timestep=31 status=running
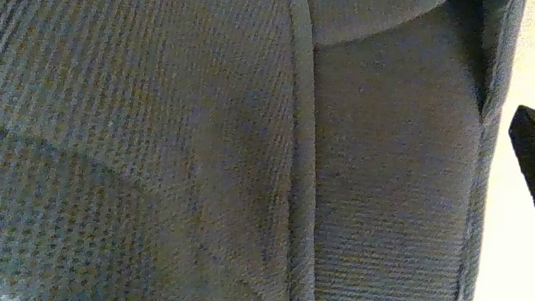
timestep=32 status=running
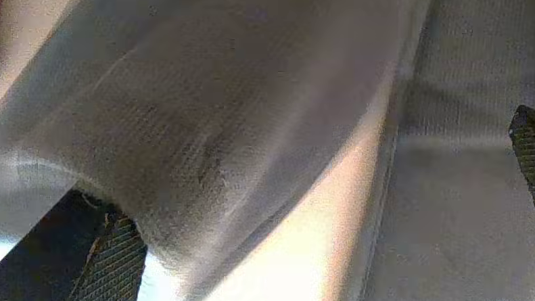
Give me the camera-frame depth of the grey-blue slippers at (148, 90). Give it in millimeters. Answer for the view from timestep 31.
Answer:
104 millimetres
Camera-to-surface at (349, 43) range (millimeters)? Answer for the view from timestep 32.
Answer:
166 millimetres
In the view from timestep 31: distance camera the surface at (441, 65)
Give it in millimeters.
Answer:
148 millimetres
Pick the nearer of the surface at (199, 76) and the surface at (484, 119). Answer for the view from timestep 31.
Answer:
the surface at (199, 76)
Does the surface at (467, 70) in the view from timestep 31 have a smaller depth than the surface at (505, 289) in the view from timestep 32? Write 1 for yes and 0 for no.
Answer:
1
